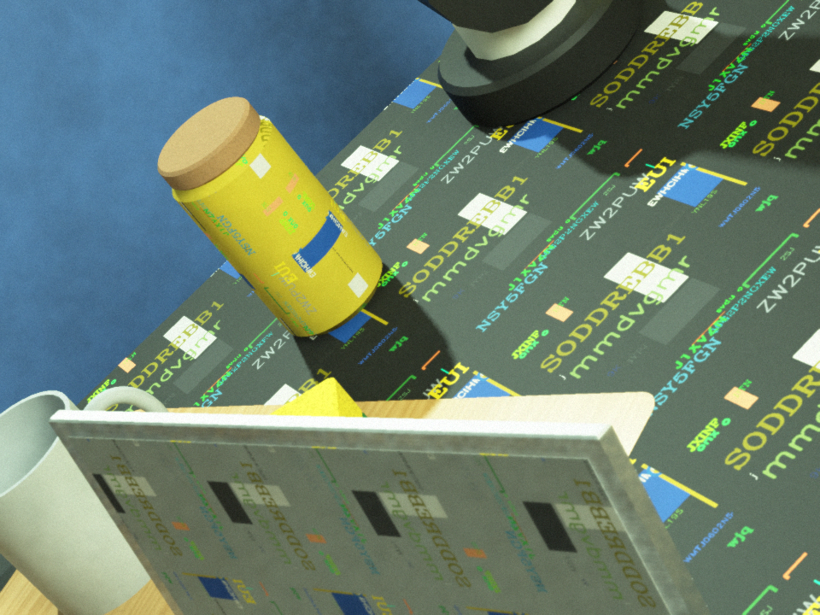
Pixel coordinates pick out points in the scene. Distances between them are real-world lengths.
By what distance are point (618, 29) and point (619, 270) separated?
8.91 inches

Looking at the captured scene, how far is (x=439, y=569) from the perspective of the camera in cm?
79.6

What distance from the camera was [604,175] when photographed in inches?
48.22

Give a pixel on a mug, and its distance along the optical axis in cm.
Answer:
[62,509], 116.0 cm

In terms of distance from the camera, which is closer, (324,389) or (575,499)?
(575,499)

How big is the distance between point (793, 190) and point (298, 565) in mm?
382

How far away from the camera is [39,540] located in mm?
1165

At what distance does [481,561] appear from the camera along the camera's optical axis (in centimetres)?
77.5

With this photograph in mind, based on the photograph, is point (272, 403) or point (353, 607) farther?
point (272, 403)

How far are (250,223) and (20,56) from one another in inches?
15.73

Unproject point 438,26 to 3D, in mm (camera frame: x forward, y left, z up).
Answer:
(1701, -23, 227)

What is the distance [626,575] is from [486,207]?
57.7 centimetres

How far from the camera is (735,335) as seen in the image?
3.417 ft

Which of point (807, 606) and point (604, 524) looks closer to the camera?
point (604, 524)

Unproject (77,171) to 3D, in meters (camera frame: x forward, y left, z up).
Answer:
(1.590, 0.252, 0.103)

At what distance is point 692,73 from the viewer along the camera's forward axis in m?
1.251

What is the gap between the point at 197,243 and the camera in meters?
1.650

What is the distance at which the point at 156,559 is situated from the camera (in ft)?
3.095
